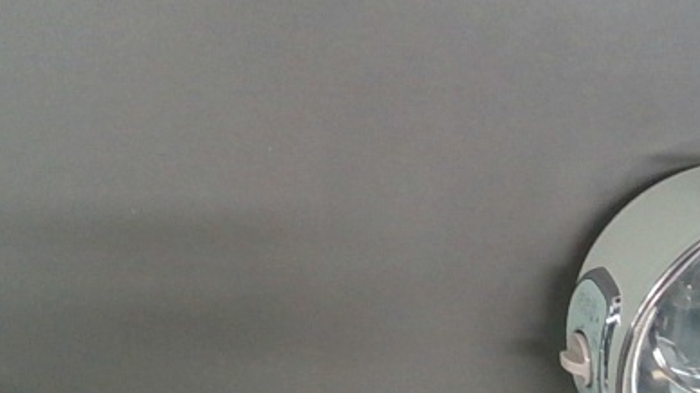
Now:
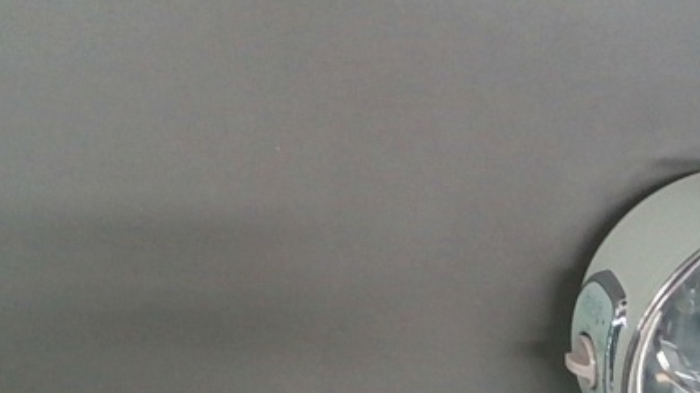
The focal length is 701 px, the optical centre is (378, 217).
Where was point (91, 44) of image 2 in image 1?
[80, 45]
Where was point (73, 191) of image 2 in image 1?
[65, 194]
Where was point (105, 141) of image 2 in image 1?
[96, 143]
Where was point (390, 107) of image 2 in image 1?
[382, 105]
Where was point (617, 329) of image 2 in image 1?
[612, 326]
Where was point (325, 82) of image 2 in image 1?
[316, 81]
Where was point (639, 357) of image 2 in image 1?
[634, 354]
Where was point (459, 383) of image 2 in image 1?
[454, 381]
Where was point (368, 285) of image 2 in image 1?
[363, 285]
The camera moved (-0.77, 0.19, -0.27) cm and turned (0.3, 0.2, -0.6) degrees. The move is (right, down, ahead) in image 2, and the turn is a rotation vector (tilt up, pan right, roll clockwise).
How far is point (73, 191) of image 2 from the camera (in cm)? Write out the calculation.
Match in image 1: (65, 194)
Lens distortion: small
With the camera's turn undone = (65, 194) rotated by (-0.3, -0.2, 0.6) degrees = (62, 194)
Parallax in x = 62 - 73 = -11 px
Pixels from centre = 62 - 378 = -316 px
Depth = (focal length * move right - pixels from centre * move ahead) / parallax = (701 * (-0.77) - (-316) * (-0.27)) / (-11) = (-539.77 - 85.32) / (-11) = -625.09 / (-11) = 56.8 cm
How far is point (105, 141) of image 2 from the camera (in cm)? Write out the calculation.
Match in image 1: (96, 143)
Lens distortion: small
With the camera's turn undone = (96, 143) rotated by (-0.3, -0.2, 0.6) degrees = (94, 144)
Parallax in x = 94 - 105 = -11 px
Pixels from centre = 94 - 378 = -284 px
Depth = (focal length * move right - pixels from centre * move ahead) / parallax = (701 * (-0.77) - (-284) * (-0.27)) / (-11) = (-539.77 - 76.68) / (-11) = -616.45 / (-11) = 56.0 cm
